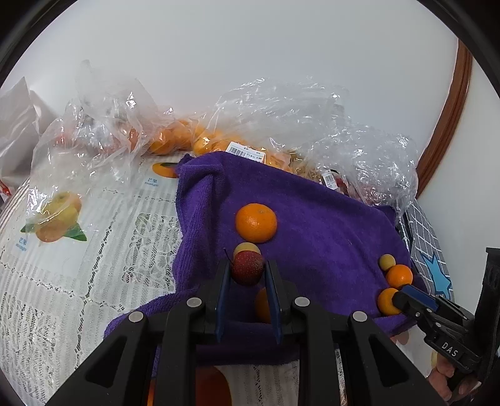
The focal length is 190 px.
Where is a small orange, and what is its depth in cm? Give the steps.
Location: (256, 221)
Edge pixels: (235, 223), (277, 223)
Span in the image = 277 - 235 = 42 px
Real span: about 4.0 cm
Distance = focal length * real span / span in the image = 190 * 4.0 / 42 = 18.1 cm
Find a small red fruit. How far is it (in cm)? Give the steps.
Location: (247, 269)
Edge pixels: (245, 285), (250, 250)
Span in the image = sqrt((250 - 245)^2 + (285 - 250)^2) = 35 px
Real span: about 2.2 cm
Distance = focal length * real span / span in the image = 190 * 2.2 / 35 = 11.9 cm
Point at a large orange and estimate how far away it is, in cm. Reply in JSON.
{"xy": [384, 302], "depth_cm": 16.2}
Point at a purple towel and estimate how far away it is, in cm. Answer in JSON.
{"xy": [328, 243], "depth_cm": 23.0}
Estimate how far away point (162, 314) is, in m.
0.072
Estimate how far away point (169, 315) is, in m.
0.069
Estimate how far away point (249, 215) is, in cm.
17.6
